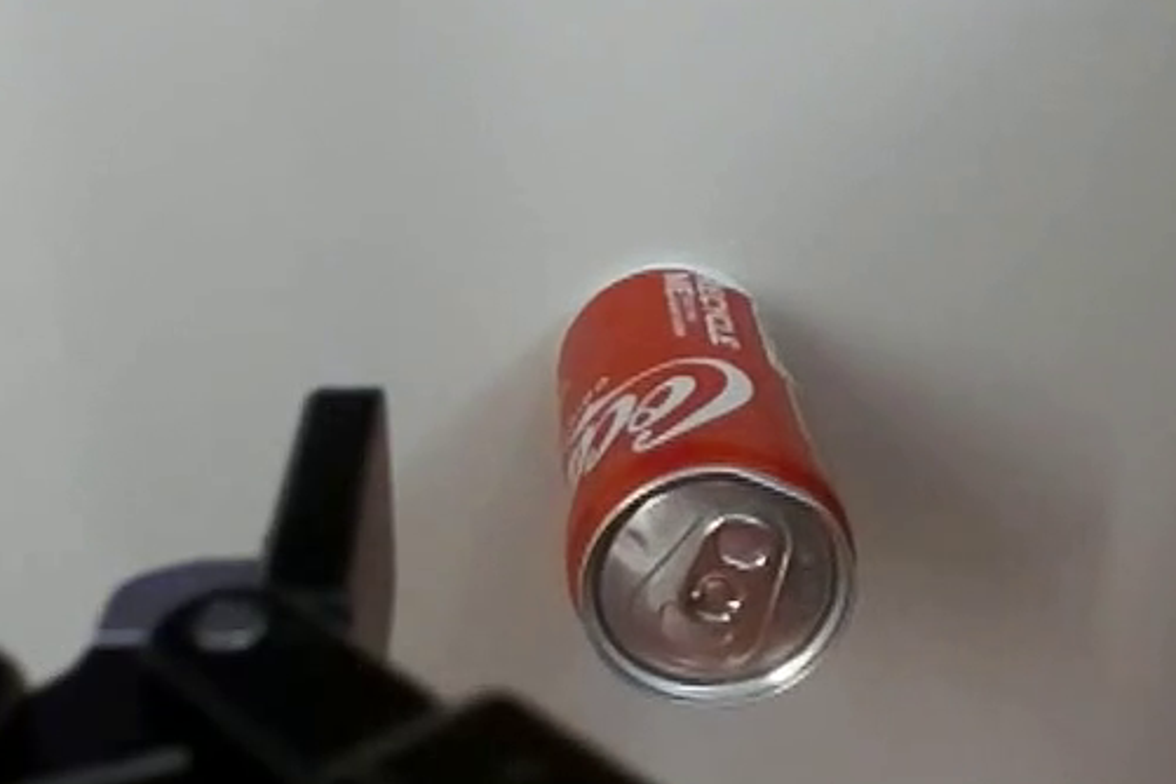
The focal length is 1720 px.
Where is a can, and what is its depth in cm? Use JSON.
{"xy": [705, 519], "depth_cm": 34.0}
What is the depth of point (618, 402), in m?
0.365
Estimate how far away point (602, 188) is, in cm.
41.1
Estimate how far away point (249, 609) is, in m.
0.117
